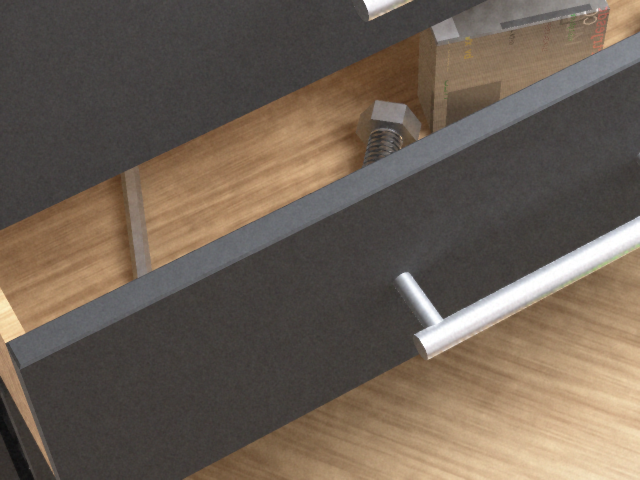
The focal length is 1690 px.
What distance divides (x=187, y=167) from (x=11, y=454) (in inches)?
7.96

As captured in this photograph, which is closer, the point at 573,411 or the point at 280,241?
the point at 280,241

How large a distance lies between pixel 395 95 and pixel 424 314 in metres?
0.178

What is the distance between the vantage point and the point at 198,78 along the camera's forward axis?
57.2 centimetres

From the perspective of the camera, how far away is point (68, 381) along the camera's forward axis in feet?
1.938

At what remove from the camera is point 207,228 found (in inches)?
30.02

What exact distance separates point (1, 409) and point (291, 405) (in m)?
0.222

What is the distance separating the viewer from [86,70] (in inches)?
21.20

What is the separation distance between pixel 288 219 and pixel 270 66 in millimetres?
54

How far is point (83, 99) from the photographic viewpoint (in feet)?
1.799

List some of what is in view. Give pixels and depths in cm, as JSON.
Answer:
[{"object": "box", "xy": [502, 52], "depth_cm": 74.7}]

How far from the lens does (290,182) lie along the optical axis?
2.542 ft

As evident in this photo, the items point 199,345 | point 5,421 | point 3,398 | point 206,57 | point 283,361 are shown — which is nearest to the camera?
point 206,57

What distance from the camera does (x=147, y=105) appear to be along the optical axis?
1.865ft

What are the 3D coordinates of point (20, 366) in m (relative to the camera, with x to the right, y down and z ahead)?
(-0.101, 0.043, 0.568)

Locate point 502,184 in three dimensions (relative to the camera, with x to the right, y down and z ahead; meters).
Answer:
(0.070, -0.021, 0.649)

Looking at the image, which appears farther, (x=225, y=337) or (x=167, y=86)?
(x=225, y=337)

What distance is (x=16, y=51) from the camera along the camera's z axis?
0.515 meters
